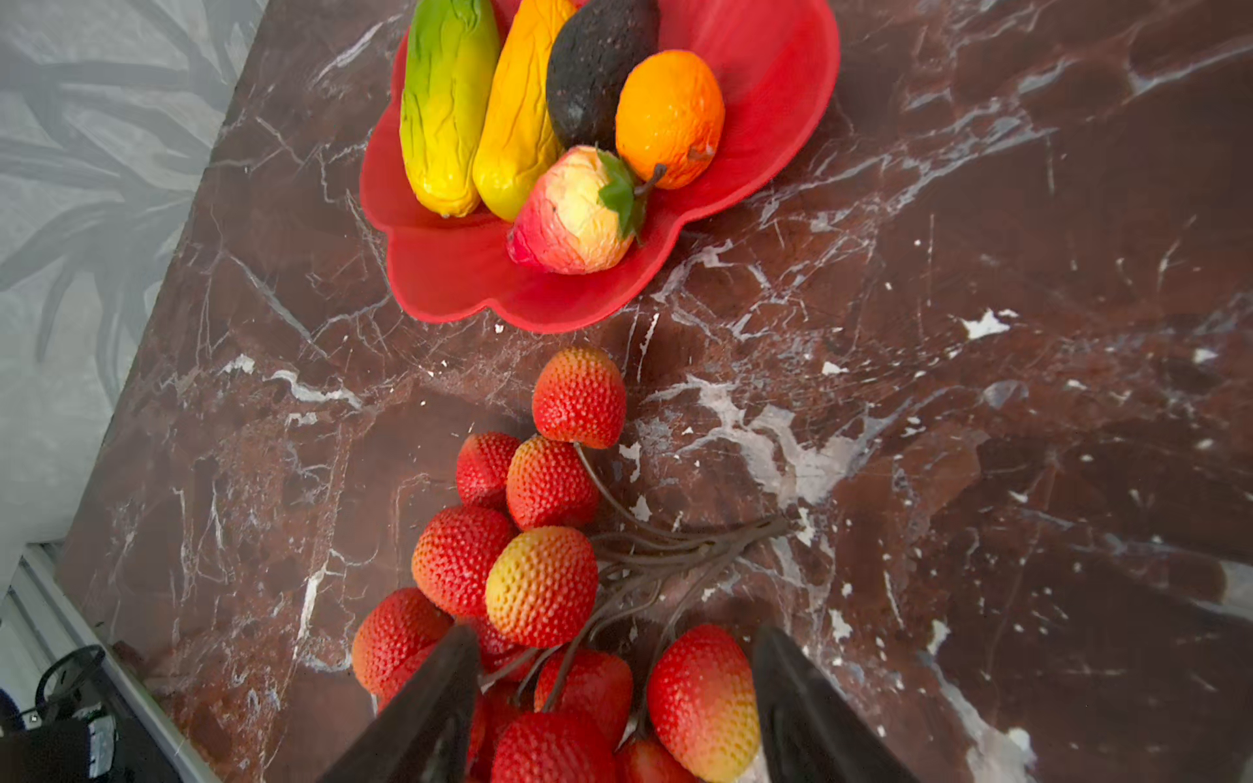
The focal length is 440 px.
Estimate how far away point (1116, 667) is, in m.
0.125
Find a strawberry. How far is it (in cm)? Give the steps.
Location: (541, 580)
Opposite edges: (486, 587), (597, 587)
Apparent span = 597 − 486 = 111 px
Actual span ≈ 3.6 cm
Distance = focal length × actual span / apparent span = 440 × 3.6 / 111 = 14.3 cm
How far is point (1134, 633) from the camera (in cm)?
12.5
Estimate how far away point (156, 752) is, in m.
0.300
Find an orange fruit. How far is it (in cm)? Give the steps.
Location: (672, 109)
Opposite edges: (618, 106), (722, 130)
Apparent span = √((722 − 618)² + (130 − 106)²) = 107 px
Actual span ≈ 4.5 cm
Distance = focal length × actual span / apparent span = 440 × 4.5 / 107 = 18.5 cm
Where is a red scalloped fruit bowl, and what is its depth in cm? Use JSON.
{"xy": [767, 47], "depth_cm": 19.3}
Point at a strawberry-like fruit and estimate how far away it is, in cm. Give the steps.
Location: (581, 389)
Opposite edges: (572, 442), (591, 348)
Apparent span = √((591 − 572)² + (442 − 348)²) = 96 px
Actual span ≈ 3.5 cm
Distance = focal length × actual span / apparent span = 440 × 3.5 / 96 = 16.0 cm
